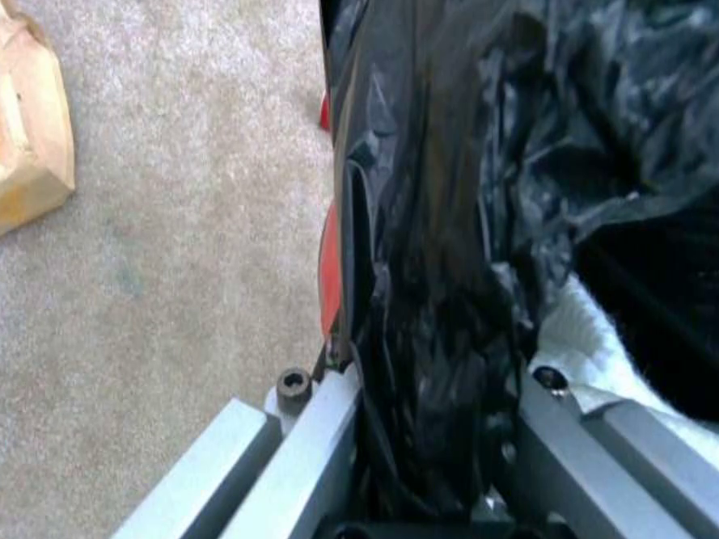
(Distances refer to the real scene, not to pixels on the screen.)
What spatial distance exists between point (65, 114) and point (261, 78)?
10.66 inches

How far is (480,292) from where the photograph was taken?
7.8 cm

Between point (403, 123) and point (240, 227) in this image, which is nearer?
point (403, 123)

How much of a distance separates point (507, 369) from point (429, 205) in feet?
0.10

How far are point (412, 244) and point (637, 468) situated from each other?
0.06 m

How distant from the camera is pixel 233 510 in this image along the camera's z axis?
0.267ft

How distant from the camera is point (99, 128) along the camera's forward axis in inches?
17.28

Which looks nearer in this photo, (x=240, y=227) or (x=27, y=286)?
(x=27, y=286)

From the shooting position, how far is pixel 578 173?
76mm

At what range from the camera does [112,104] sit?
0.45m

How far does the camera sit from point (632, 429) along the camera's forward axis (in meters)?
0.09

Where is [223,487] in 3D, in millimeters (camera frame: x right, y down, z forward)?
(-27, 33, 79)

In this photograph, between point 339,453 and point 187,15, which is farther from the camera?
point 187,15

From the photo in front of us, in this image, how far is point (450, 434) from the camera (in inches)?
3.41

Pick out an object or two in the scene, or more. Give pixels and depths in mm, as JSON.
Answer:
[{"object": "tan paper bag", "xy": [12, 159], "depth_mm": 312}, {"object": "liner", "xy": [453, 216], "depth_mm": 78}]

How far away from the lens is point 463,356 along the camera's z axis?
0.272 feet

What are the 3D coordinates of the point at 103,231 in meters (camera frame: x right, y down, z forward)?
(-0.273, -0.031, 0.415)

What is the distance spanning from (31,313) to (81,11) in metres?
0.28
